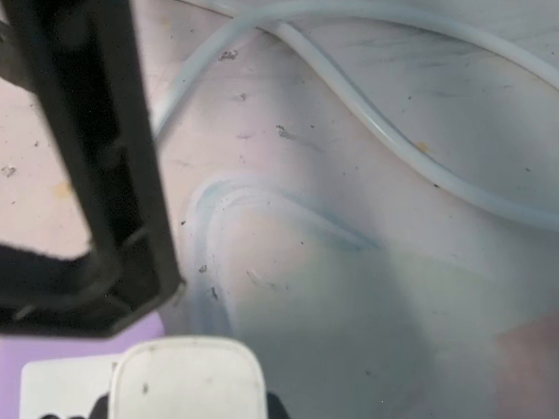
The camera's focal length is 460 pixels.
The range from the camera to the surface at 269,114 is 20.7 cm.
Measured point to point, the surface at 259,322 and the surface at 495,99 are 15.4 cm apart.
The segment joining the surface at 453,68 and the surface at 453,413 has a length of 14.2 cm.
